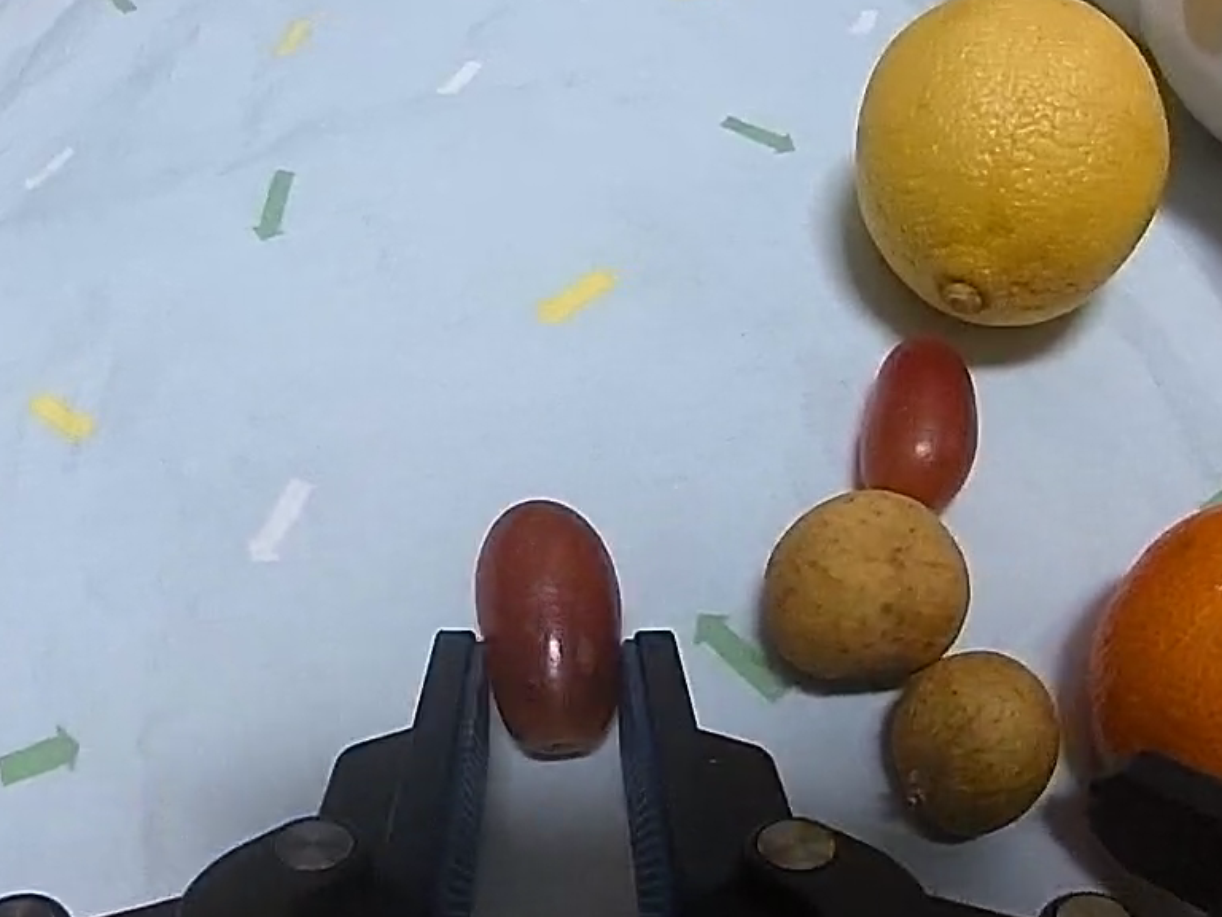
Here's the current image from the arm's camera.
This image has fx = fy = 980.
- To push the pale blue cloth at [244, 366] off the nearer of the photo's left and right edges, which side of it do I poke, right or left?
1) left
2) right
- 2)
- If this photo were mirrored left to right, would the part of the pale blue cloth at [244, 366] end up on the left half?
1) no
2) yes
- 1)
